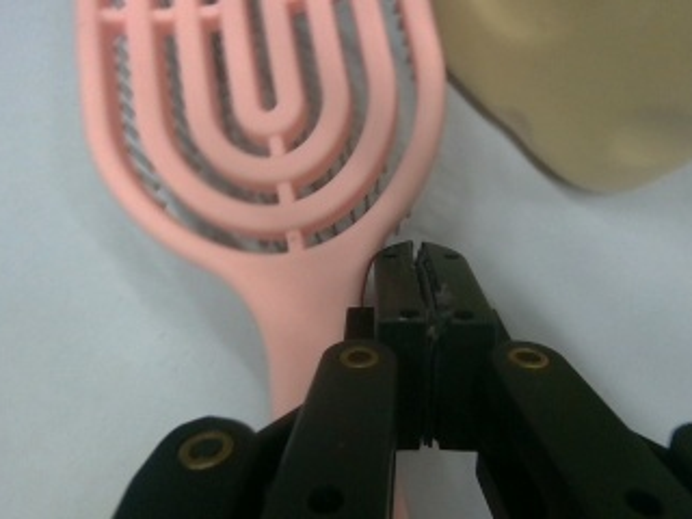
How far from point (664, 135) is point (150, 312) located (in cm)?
12.2

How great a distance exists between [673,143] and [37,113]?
15.4cm

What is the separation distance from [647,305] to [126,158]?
0.437 feet

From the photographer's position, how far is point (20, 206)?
119 millimetres

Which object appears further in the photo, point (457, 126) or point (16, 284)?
point (457, 126)

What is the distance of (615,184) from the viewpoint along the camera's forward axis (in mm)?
118

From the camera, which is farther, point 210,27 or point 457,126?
point 457,126

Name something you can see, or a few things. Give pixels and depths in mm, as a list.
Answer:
- cup (626, 87): 91 mm

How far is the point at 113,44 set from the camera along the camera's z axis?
0.296ft

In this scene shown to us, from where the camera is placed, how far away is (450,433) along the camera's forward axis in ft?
0.25

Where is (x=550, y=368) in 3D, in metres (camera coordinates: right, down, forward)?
(0.030, 0.016, 0.066)

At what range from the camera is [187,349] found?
0.11m

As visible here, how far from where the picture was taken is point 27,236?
0.12 m

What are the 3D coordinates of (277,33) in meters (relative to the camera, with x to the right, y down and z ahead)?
(-0.012, -0.041, 0.086)

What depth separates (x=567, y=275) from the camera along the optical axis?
125mm

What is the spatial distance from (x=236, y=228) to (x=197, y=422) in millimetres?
33

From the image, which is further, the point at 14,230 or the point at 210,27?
the point at 14,230

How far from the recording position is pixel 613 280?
126mm
